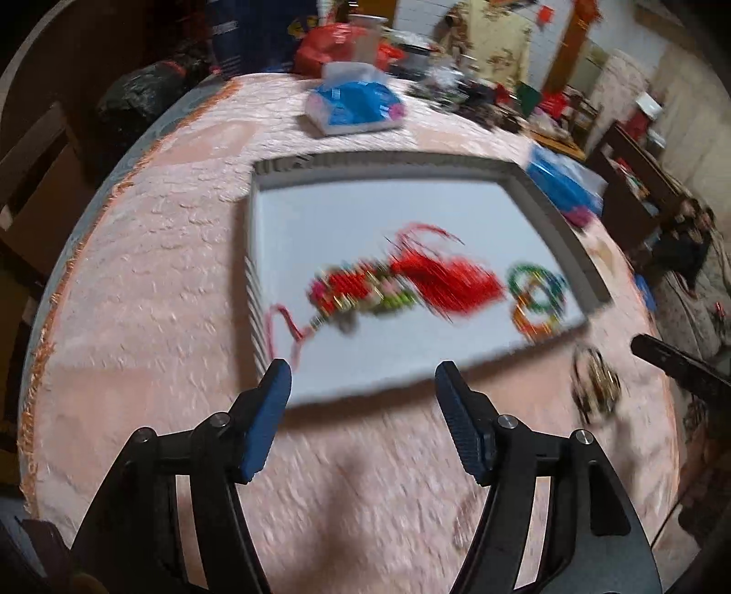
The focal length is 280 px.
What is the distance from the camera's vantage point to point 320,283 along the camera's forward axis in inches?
8.08

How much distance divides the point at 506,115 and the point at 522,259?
43.2 cm

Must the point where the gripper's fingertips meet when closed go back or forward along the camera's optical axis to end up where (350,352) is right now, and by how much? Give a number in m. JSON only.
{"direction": "forward", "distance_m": 0.062}

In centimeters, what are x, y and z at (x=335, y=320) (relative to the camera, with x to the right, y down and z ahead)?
(-1.9, 1.5, 20.3)

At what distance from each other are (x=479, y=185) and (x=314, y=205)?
0.691 feet

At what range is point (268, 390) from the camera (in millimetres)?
92

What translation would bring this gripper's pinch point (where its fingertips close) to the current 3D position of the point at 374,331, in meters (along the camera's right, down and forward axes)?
(0.010, -0.011, 0.071)

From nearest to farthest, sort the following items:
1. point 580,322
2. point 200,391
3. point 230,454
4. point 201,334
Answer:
point 230,454 → point 200,391 → point 201,334 → point 580,322

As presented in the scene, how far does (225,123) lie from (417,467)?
1.646 ft

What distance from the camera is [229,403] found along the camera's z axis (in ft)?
0.539

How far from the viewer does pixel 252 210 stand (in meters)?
0.215

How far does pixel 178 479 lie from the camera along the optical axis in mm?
130

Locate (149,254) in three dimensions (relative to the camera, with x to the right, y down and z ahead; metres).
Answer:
(-0.205, -0.043, 0.213)

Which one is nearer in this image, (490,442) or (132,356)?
(490,442)

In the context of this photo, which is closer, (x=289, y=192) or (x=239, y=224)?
(x=239, y=224)

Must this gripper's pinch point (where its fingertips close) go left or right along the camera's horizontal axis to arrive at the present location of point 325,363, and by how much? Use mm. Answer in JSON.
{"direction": "left", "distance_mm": 24}

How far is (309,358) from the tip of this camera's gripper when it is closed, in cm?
6.6

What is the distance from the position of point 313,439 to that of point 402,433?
58 mm

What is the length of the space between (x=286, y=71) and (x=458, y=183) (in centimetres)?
56.2

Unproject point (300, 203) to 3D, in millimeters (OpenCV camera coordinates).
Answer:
(-59, -94, 259)

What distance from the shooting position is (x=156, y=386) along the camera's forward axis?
15.9cm

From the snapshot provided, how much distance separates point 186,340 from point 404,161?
275mm

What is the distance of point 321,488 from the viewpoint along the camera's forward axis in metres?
0.145

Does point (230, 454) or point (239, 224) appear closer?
point (230, 454)

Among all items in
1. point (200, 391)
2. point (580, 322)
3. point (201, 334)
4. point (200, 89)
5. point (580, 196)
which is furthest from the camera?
point (200, 89)

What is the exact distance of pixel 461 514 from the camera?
0.141 meters

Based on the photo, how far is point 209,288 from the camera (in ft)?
0.672
